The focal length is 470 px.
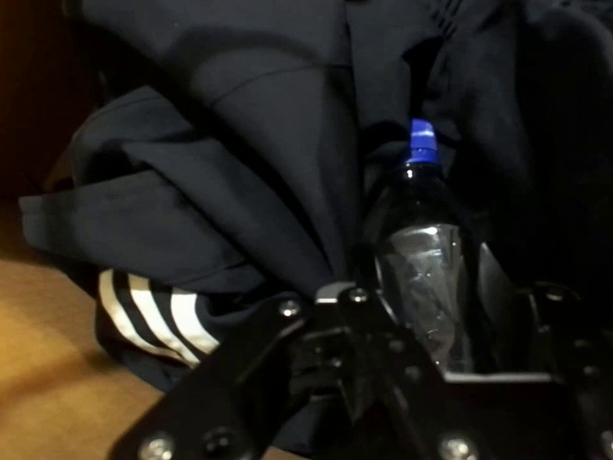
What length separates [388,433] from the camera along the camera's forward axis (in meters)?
0.082

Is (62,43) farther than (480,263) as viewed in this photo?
Yes

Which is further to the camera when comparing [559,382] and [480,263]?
[480,263]

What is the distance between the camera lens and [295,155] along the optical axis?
151mm

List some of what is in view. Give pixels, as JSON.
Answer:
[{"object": "bottle", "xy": [429, 281]}]

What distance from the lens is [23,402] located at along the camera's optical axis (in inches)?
6.02

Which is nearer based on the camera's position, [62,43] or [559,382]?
[559,382]

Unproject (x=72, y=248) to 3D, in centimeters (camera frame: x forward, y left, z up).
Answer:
(16.5, 7.8, -0.6)

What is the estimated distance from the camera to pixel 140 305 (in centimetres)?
17.3

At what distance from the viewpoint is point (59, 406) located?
0.161 m

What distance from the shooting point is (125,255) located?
0.162 m

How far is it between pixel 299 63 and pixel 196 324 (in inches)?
3.73

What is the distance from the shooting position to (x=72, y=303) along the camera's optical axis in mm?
231

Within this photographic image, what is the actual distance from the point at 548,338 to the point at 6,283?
21.3 centimetres

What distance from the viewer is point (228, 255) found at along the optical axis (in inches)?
6.49

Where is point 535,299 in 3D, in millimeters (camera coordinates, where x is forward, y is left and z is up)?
(119, -60, -19)

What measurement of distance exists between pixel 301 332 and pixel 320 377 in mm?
20
